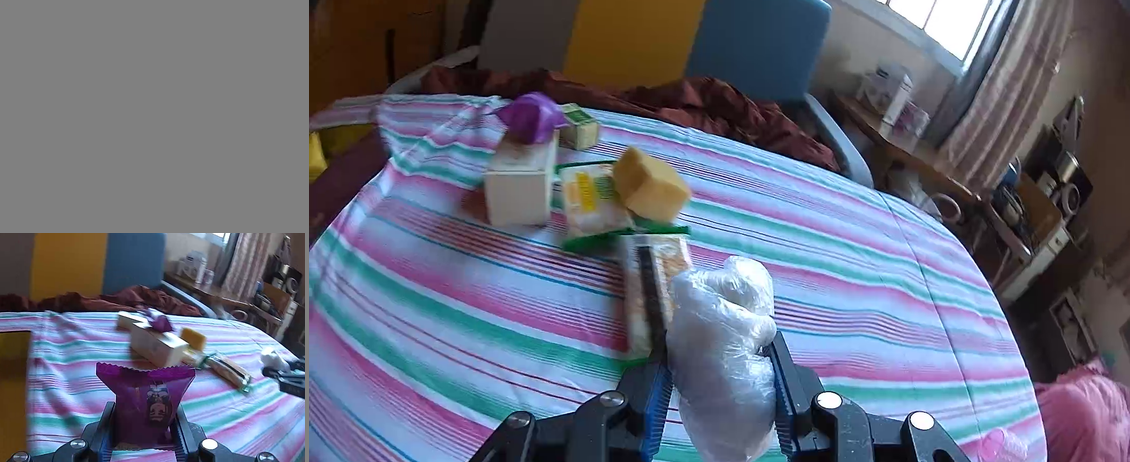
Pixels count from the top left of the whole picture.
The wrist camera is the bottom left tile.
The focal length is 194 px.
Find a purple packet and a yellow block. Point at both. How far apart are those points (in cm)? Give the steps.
Purple packet: at (147, 397), depth ≈ 9.8 cm
Yellow block: at (193, 338), depth ≈ 41.8 cm
Gap across the image ≈ 12.3 cm
Depth gap = 41.8 - 9.8 = 32.0 cm
Distance = √(gap across the image² + depth gap²) = √(12.3² + 32.0²) = 34.3 cm
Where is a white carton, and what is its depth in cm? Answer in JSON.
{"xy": [156, 346], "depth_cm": 34.2}
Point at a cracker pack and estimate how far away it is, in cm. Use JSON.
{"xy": [226, 368], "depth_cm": 36.8}
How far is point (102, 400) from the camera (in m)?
0.247
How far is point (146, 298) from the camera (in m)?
0.751
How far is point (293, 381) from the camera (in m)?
0.217
